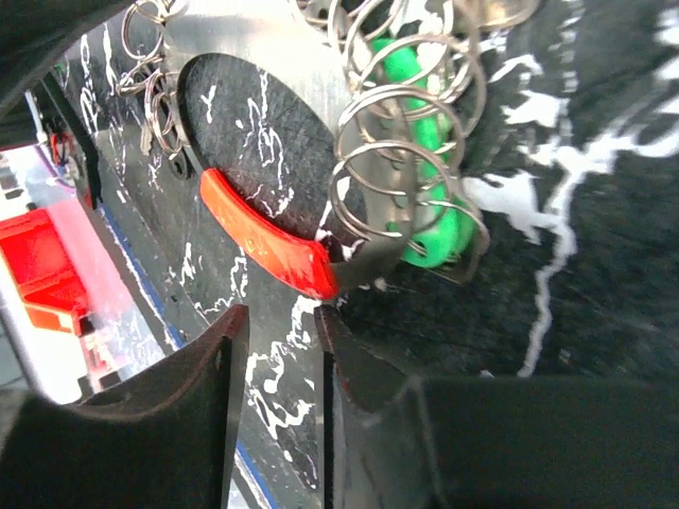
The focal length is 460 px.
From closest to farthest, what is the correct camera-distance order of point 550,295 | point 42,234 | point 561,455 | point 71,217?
point 561,455 → point 550,295 → point 71,217 → point 42,234

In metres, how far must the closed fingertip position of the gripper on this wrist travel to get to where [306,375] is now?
0.044

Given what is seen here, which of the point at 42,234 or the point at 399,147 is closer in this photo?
the point at 399,147

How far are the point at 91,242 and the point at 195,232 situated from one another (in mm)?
284

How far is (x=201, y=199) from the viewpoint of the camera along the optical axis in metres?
0.198

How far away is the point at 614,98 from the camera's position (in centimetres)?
7.1

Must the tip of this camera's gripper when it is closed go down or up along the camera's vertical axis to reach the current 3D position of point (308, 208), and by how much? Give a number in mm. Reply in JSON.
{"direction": "up", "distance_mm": 33}

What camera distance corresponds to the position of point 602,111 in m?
0.073

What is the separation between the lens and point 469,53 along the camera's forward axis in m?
0.084

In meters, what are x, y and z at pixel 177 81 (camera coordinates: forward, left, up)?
(0.166, 0.060, 0.064)

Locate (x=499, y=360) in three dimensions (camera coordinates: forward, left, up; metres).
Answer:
(0.105, -0.035, -0.023)

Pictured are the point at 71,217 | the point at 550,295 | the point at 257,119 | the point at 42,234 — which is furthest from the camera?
the point at 42,234

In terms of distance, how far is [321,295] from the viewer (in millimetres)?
136

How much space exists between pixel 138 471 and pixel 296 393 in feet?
0.467

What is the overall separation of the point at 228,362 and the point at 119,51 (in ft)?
0.557

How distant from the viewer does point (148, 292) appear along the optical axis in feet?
1.071

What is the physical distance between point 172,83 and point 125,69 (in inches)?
2.29

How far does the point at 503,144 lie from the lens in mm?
86

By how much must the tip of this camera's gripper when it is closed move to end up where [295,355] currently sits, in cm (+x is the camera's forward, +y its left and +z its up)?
(3.4, -0.2, -2.1)

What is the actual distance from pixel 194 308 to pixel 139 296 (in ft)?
0.371

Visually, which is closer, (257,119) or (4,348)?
(257,119)

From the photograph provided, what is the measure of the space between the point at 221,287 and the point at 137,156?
91 millimetres

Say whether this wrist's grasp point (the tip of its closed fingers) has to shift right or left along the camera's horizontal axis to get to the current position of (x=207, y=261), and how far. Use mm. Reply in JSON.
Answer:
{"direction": "left", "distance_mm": 44}

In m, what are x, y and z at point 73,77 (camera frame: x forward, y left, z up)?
(0.283, 0.172, 0.114)

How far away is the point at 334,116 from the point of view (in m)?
0.109

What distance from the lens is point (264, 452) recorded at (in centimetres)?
25.7

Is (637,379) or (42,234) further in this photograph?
(42,234)
